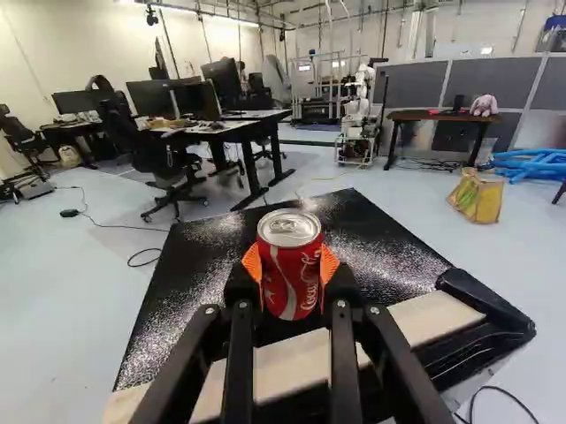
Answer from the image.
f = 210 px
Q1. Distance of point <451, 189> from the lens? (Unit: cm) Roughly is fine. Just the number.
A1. 221

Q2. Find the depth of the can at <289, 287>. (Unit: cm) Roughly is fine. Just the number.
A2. 19

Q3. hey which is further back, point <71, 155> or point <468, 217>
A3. point <71, 155>

